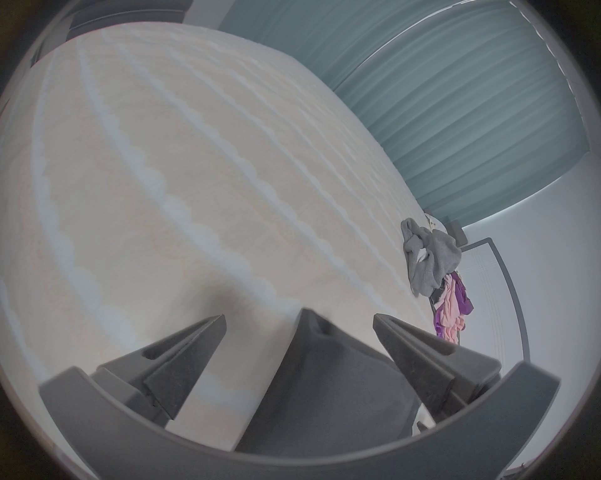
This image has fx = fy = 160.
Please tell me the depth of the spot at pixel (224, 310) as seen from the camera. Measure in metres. 0.09 metres.
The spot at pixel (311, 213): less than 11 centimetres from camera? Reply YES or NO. NO.
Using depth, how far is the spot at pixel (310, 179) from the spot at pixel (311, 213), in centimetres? 6 centimetres.
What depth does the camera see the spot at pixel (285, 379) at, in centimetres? 9 centimetres.
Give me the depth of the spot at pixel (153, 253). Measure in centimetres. 8 centimetres.
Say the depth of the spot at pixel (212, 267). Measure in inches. 4 inches.
